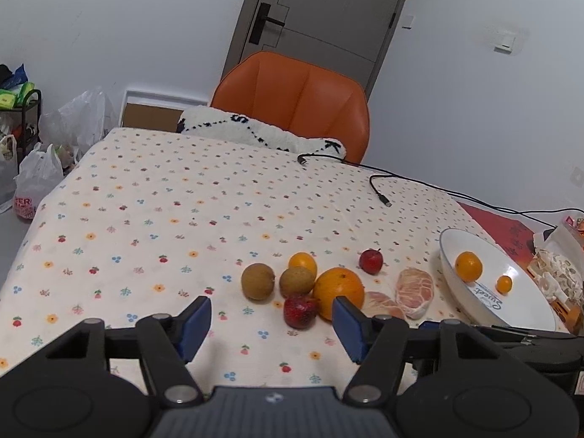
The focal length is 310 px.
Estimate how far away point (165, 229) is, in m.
0.270
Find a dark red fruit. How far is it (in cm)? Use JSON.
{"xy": [300, 311], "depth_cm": 21.7}
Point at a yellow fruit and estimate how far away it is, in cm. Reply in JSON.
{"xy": [302, 263], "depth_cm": 26.1}
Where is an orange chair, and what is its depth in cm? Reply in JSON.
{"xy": [293, 103], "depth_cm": 93.5}
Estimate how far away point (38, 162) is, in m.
1.023
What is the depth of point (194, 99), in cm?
155.2
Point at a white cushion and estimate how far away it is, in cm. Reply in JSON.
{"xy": [264, 132], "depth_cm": 85.2}
